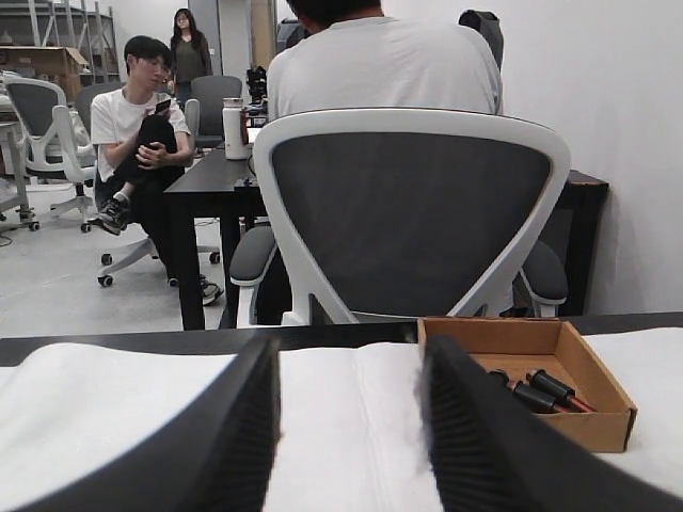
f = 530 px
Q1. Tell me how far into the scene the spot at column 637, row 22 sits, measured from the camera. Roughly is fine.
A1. The estimated depth of the spot at column 637, row 22 from the camera is 1.3 metres.

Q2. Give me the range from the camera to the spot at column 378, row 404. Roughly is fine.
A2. The spot at column 378, row 404 lies at roughly 0.5 metres from the camera.

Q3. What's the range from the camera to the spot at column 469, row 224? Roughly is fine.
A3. The spot at column 469, row 224 sits 0.8 metres from the camera.

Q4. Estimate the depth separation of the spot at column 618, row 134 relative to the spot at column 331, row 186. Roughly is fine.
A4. With the spot at column 331, row 186 set to zero depth, the spot at column 618, row 134 sits at 0.6 metres.

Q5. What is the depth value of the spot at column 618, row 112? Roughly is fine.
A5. Along the camera's viewing axis, the spot at column 618, row 112 is 1.4 metres out.

